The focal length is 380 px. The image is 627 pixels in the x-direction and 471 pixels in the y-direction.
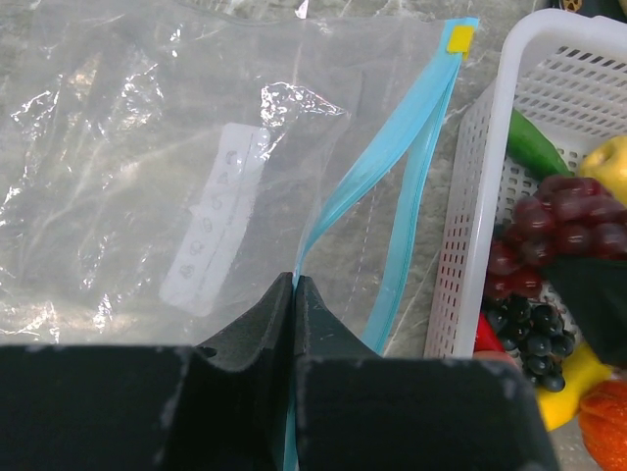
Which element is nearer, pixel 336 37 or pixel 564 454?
pixel 336 37

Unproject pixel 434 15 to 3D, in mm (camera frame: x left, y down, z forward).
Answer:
(-109, -198, 337)

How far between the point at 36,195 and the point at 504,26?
1.377ft

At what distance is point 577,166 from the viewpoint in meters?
0.363

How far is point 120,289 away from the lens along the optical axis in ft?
0.948

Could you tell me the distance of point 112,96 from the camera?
283 mm

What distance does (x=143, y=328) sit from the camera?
293 mm

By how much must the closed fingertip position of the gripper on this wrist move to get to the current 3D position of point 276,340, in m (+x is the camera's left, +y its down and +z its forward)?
(0.002, 0.005, -0.065)

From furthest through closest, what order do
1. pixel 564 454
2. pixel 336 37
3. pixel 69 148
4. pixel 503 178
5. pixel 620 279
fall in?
1. pixel 564 454
2. pixel 503 178
3. pixel 336 37
4. pixel 69 148
5. pixel 620 279

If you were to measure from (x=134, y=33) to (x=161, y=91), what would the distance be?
0.046 meters

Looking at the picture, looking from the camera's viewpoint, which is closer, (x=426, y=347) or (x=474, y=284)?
(x=474, y=284)

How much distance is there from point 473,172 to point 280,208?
0.150m

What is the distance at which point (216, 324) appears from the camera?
12.02 inches

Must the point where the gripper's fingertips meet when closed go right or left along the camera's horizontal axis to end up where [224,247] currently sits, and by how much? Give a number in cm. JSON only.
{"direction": "left", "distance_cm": 6.3}

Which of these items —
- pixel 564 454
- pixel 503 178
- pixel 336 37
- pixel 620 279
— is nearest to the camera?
pixel 620 279

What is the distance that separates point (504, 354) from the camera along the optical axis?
1.003 feet

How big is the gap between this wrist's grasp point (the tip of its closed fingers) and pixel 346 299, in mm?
185

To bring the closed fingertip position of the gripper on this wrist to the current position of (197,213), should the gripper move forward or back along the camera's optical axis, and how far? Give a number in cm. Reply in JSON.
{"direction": "forward", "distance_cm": 15.0}

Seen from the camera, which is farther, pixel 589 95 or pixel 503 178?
pixel 503 178

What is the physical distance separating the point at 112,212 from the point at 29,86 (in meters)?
0.104

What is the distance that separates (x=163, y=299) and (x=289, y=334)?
0.235 m

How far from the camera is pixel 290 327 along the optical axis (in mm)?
93

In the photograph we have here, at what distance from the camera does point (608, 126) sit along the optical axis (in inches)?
13.09

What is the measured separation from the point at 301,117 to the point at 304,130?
1.1 cm

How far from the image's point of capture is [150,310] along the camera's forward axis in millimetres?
294

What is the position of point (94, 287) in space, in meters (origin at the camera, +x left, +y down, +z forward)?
(0.163, 0.037, 0.285)

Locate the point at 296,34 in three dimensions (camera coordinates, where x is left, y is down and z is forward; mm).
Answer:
(13, -166, 312)
